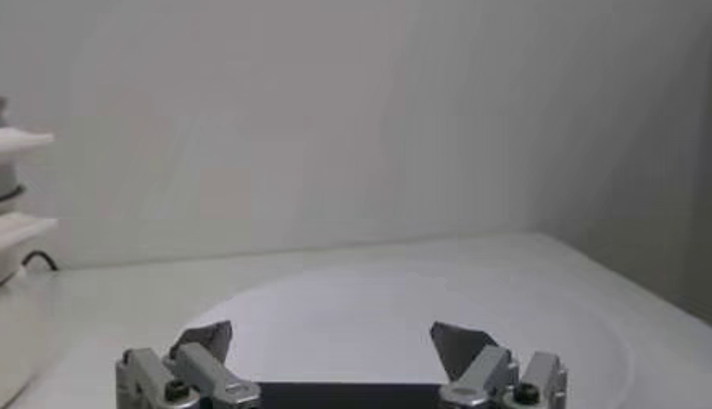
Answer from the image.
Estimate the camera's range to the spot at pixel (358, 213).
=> 71.5 centimetres.
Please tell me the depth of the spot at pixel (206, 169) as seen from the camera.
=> 68.0 centimetres.
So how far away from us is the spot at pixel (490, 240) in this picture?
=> 71.5 centimetres.
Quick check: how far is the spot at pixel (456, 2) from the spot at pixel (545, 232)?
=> 33.2 centimetres.
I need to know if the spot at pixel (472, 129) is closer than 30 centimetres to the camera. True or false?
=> False.
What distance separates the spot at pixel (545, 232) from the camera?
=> 75.6 centimetres.
